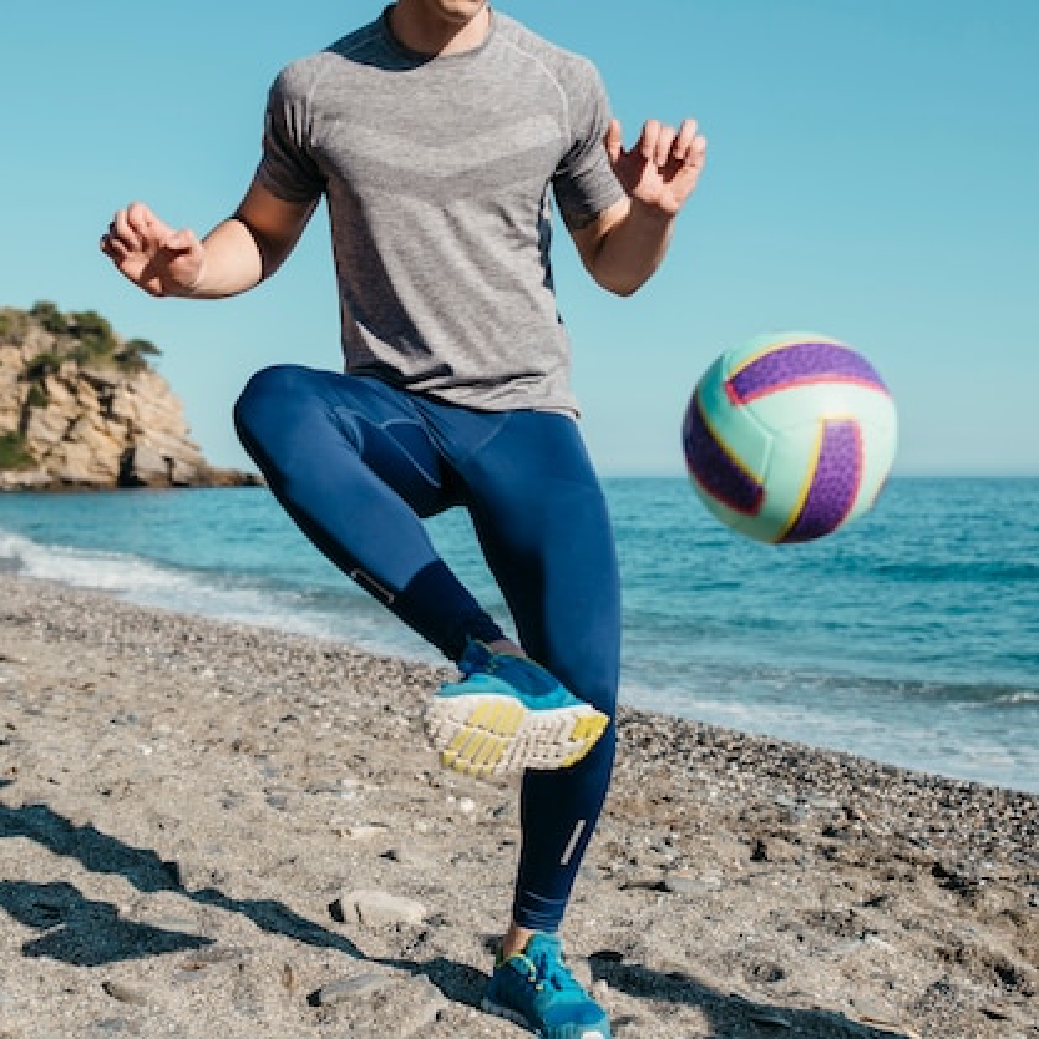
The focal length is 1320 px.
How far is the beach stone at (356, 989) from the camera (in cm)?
337.1
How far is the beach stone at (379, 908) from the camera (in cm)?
412.5
